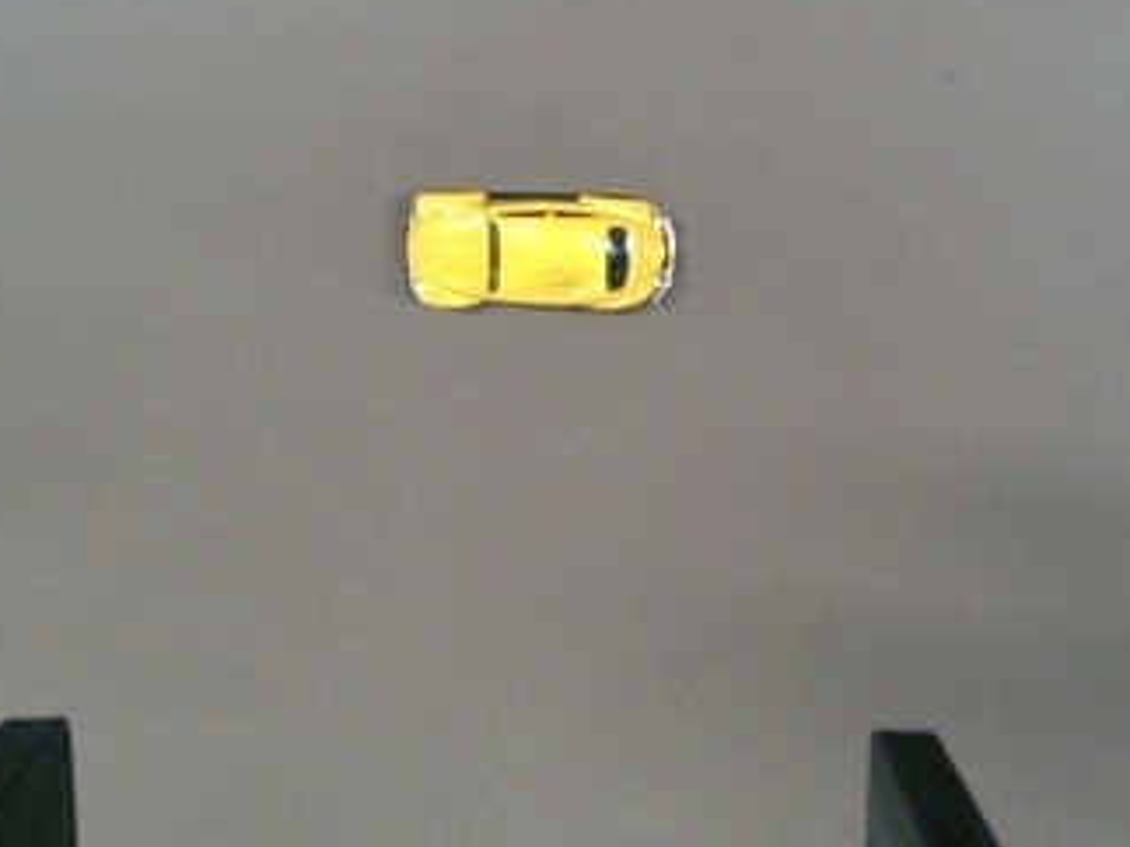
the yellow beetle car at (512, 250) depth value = 537 millimeters.
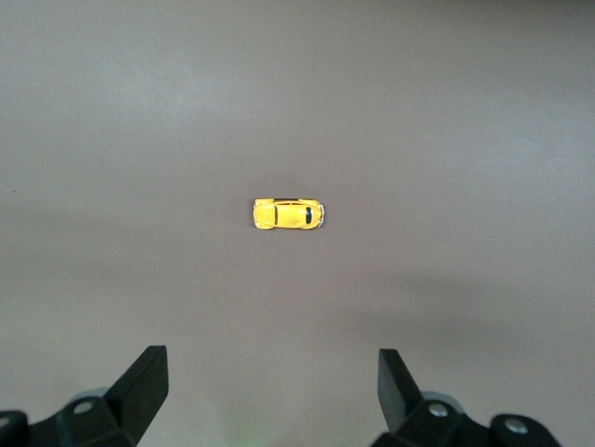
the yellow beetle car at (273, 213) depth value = 545 millimeters.
